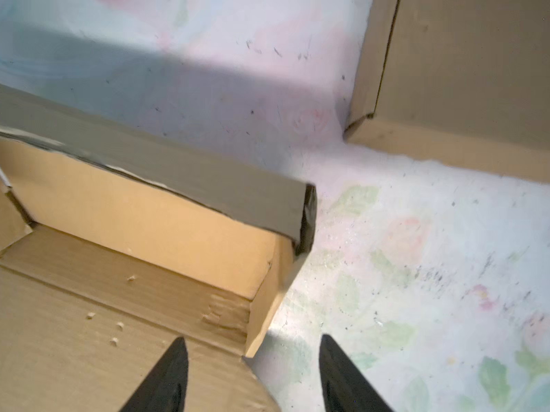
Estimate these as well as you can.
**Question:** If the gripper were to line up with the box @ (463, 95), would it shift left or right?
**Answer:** right

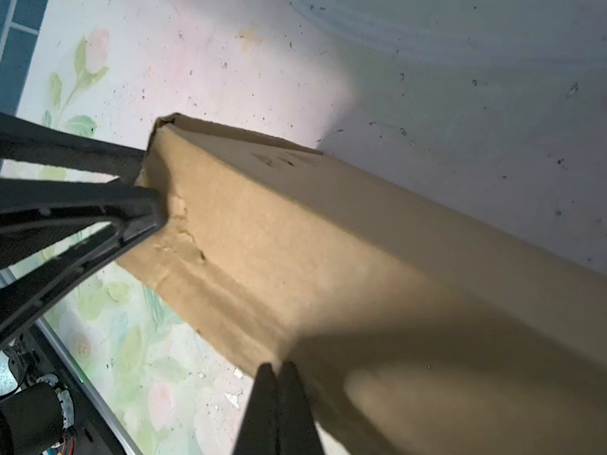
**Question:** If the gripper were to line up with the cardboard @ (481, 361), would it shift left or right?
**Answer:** right

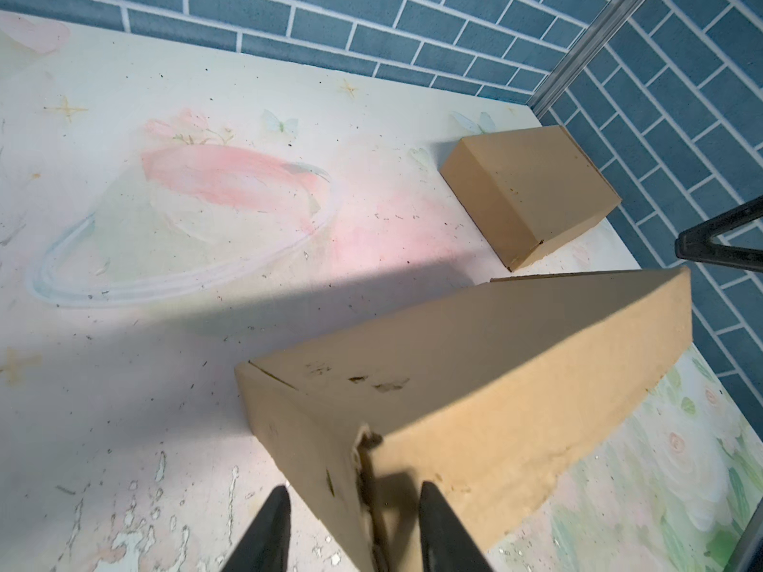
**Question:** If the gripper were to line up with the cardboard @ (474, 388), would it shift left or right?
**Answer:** right

